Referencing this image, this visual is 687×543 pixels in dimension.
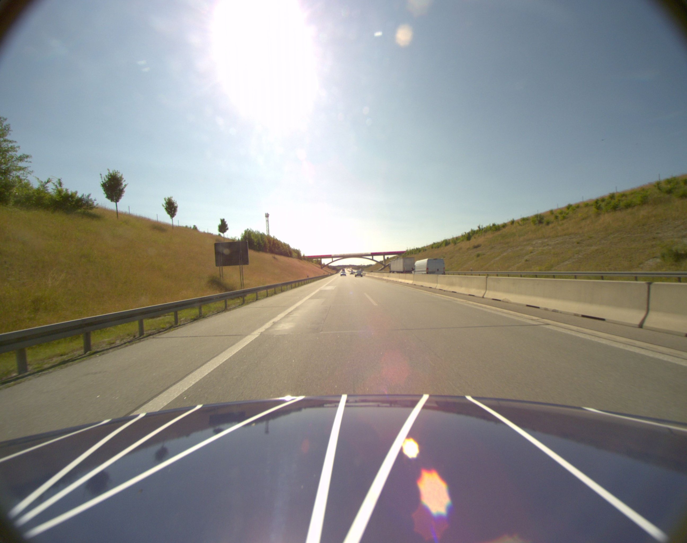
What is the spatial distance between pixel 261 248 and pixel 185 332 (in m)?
69.7

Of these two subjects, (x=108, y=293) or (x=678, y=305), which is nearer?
(x=678, y=305)

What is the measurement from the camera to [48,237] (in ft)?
48.1

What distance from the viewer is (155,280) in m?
15.4

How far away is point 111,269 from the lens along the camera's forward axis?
14651mm

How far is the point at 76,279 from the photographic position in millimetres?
11836

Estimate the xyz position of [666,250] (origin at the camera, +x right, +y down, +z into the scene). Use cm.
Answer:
(2580, -192, 1938)

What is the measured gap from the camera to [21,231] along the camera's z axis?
1318cm

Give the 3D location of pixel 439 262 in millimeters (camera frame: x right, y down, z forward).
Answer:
(9042, -1150, 23126)

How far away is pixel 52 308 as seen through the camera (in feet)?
29.9

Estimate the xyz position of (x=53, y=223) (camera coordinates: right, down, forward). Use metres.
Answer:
(-19.41, -3.36, 16.05)

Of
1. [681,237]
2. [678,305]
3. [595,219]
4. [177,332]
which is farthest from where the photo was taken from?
[595,219]

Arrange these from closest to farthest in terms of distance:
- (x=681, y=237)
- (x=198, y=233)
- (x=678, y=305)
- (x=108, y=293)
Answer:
(x=678, y=305), (x=108, y=293), (x=681, y=237), (x=198, y=233)

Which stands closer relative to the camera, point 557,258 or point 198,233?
point 557,258

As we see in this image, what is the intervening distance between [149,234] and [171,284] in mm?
13610

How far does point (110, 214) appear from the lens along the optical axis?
87.8 ft

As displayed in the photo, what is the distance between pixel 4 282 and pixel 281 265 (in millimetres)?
49251

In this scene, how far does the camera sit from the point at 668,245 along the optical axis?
20845 millimetres

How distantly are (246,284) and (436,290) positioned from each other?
19.1 m

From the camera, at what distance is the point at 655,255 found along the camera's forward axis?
20686mm

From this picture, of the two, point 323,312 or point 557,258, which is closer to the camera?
point 323,312

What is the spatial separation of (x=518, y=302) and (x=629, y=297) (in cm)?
354

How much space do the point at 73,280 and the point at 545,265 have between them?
141ft
